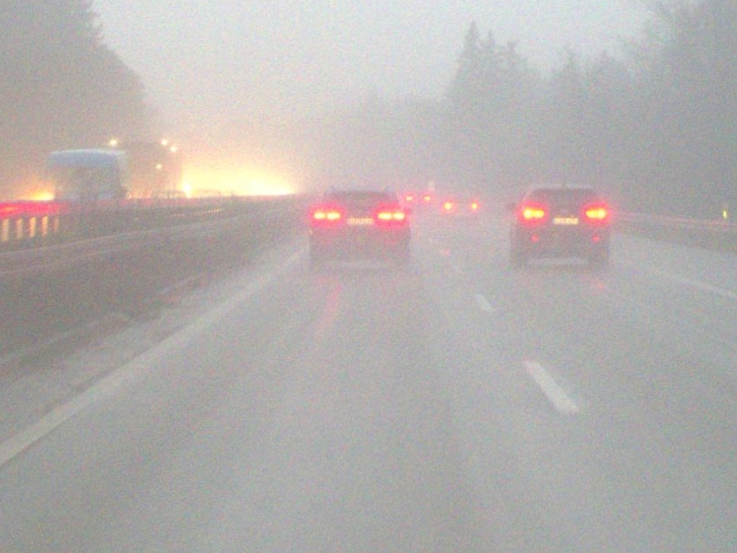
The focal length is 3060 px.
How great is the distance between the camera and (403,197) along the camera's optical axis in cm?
5541

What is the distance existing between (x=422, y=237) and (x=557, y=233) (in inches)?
183

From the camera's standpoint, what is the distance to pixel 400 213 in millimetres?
55670

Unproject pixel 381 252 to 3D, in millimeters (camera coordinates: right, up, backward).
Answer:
(227, 440, -55529)

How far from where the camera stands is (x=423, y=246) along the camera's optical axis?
5557 centimetres

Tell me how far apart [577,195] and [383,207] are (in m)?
5.48

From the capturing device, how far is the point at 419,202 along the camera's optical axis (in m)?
55.6

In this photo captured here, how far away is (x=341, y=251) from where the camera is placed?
55.7 m

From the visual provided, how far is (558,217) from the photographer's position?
5953 cm

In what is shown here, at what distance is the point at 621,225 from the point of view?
2340 inches

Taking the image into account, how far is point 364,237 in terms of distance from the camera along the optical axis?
5564 cm

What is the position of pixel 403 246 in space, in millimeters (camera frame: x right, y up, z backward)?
(642, 544, -55780)

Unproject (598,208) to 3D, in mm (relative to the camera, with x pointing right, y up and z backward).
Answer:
(4477, 1311, -59313)

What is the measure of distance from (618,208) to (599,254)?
1022 millimetres

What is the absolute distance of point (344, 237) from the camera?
55.6 metres
